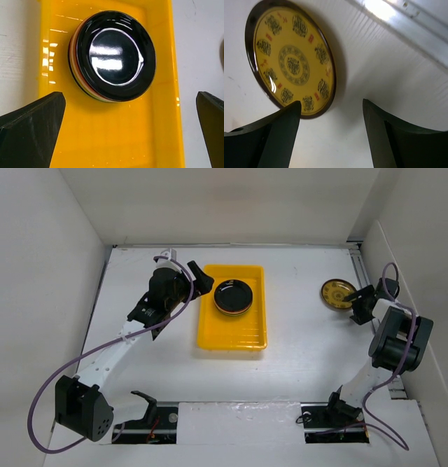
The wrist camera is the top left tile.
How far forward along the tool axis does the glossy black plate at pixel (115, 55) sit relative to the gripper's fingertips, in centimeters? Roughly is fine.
17 centimeters

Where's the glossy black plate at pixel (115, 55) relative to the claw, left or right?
left

